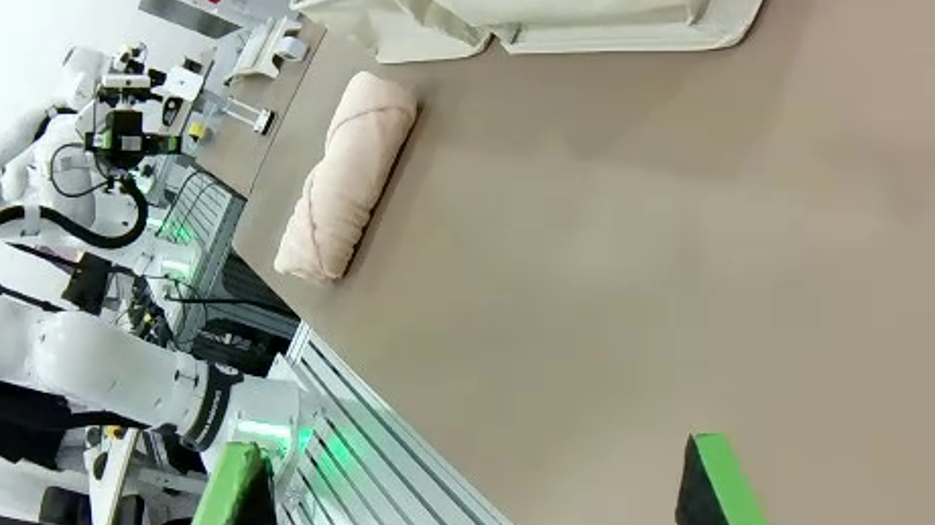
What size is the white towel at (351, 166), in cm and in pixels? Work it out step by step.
Real span ~ 21.2 cm
Edge pixels: (301, 277), (390, 83)
Apparent span = sqrt((390 - 301)**2 + (277 - 83)**2) = 213 px
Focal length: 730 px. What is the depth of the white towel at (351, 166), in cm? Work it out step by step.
Depth = focal length * real span / apparent span = 730 * 21.2 / 213 = 72.7 cm
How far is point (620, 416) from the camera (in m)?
0.387
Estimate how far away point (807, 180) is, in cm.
33.9
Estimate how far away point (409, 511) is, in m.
0.771
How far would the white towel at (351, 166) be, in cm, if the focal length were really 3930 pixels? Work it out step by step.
Depth = focal length * real span / apparent span = 3930 * 21.2 / 213 = 391.2 cm
